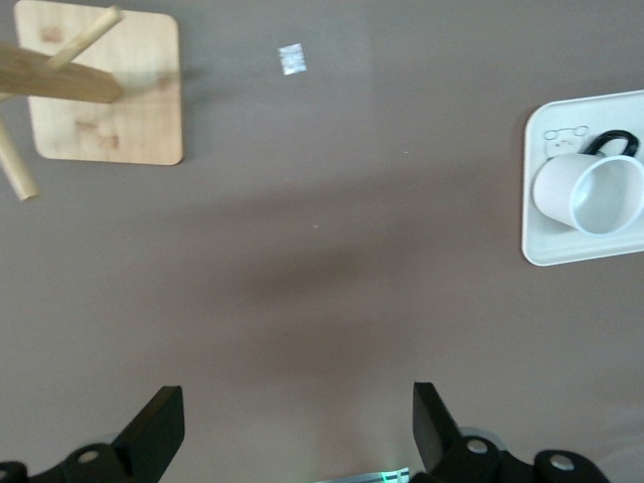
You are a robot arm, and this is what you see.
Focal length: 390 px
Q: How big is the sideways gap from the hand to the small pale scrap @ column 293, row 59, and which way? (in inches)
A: 1.1in to the left
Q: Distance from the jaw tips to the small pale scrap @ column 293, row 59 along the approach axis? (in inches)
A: ~11.9in
